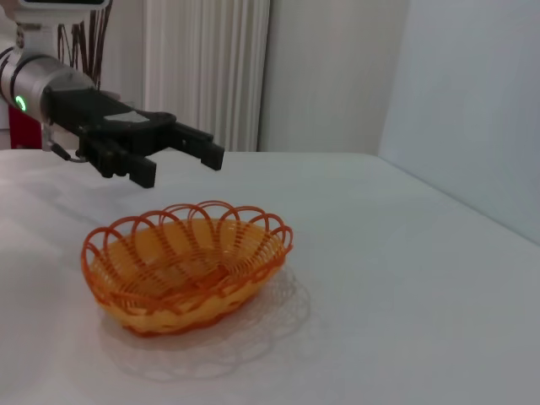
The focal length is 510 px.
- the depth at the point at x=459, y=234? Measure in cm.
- roughly 56.6 cm
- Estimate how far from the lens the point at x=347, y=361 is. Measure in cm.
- roughly 33.9 cm
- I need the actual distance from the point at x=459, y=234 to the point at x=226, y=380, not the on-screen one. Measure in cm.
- roughly 35.6 cm
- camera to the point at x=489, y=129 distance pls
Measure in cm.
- roughly 65.6 cm
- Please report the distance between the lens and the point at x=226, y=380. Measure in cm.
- roughly 30.6 cm
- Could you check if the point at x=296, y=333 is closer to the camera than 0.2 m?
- no
